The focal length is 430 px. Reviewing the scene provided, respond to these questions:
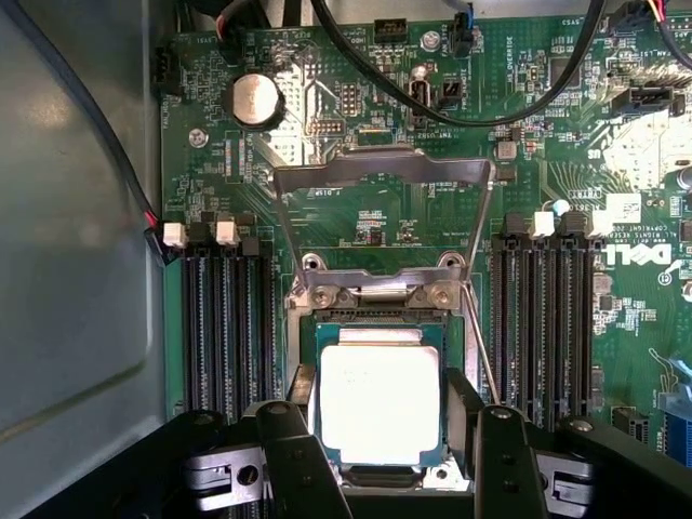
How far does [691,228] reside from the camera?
6.43 inches

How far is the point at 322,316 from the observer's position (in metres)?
0.165

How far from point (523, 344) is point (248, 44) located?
165 mm

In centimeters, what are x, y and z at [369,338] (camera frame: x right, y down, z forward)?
(0.8, 2.6, 15.0)

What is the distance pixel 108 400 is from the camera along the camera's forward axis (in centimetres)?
14.6

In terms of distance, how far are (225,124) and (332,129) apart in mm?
45

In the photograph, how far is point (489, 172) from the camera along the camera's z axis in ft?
0.376

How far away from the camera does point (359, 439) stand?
14.1 cm

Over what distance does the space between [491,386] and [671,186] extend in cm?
10.5

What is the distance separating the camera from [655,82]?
0.162 meters

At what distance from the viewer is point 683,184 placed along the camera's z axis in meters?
0.163

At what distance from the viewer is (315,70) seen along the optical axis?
0.172 m

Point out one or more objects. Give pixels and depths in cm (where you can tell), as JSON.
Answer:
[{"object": "metal load plate", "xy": [378, 163]}, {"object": "coin battery", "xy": [253, 100], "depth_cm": 16.9}, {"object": "cpu", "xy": [378, 406], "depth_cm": 14.1}]

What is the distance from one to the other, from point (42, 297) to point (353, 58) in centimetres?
12.0

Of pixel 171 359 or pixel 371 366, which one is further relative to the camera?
pixel 171 359

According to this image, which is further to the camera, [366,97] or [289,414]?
[366,97]

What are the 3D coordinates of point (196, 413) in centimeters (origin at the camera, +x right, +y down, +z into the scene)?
(-3.8, 3.8, 10.7)

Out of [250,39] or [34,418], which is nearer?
[34,418]
